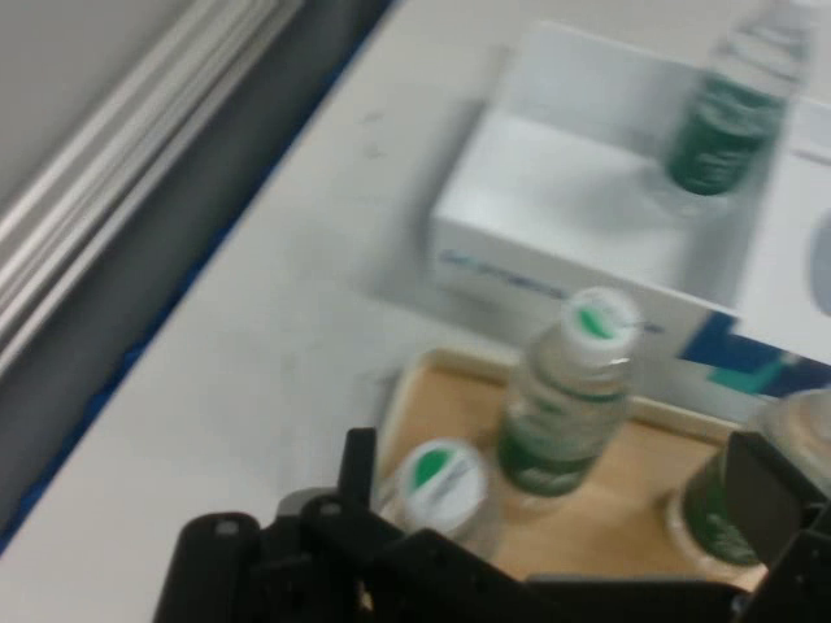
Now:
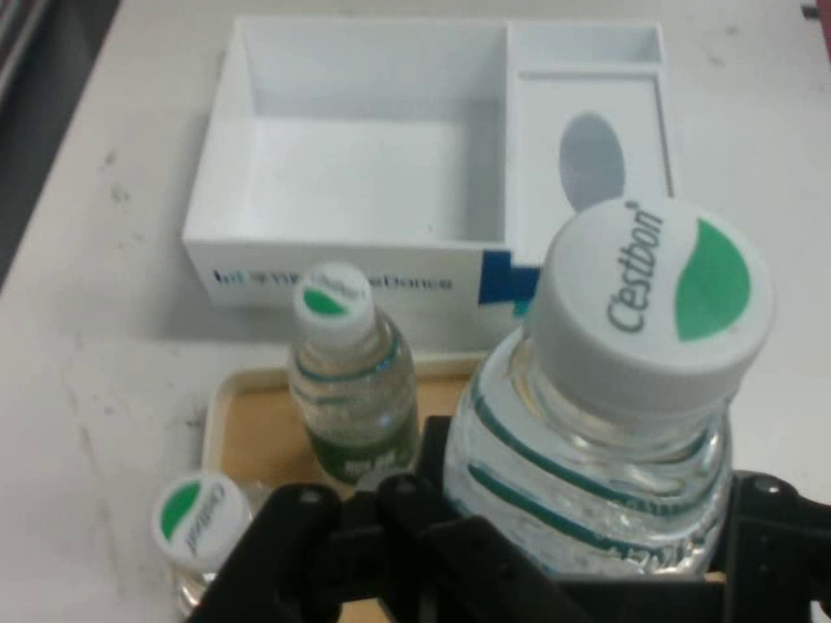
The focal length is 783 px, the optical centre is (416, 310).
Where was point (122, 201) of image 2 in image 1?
[371, 161]
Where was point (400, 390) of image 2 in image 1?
[613, 422]
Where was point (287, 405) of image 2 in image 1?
[469, 395]
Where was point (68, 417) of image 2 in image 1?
[278, 338]
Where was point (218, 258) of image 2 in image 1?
[459, 241]
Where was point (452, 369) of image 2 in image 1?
[640, 412]
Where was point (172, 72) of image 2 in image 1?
[445, 53]
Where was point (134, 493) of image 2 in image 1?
[318, 426]
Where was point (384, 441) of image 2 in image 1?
[573, 462]
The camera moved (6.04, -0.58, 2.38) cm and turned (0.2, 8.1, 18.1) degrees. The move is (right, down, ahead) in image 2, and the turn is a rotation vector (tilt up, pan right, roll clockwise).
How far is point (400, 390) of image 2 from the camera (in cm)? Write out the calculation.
Same point in image 1: (613, 422)
Lens distortion: small
Corrected for the turn = (613, 422) rotated by (-0.2, -8.1, -18.1) degrees = (525, 374)
Parallax in x = 525 − 400 = 125 px
Pixels from centre = 525 − 416 = 109 px
Depth = (focal length × move right − pixels from centre × move ahead) ÷ parallax = (783 × 6.04 − 109 × 2.38) ÷ 125 = (4729.32 − 259.42) ÷ 125 = 4469.9 ÷ 125 = 35.8 cm
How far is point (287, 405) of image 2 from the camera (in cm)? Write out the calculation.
Same point in image 1: (469, 395)
Lens distortion: small
Corrected for the turn = (469, 395) rotated by (-0.2, -8.1, -18.1) degrees = (384, 394)
Parallax in x = 384 − 287 = 97 px
Pixels from centre = 384 − 416 = -32 px
Depth = (focal length × move right − pixels from centre × move ahead) ÷ parallax = (783 × 6.04 − (-32) × 2.38) ÷ 97 = (4729.32 − (-76.16)) ÷ 97 = 4805.48 ÷ 97 = 49.5 cm
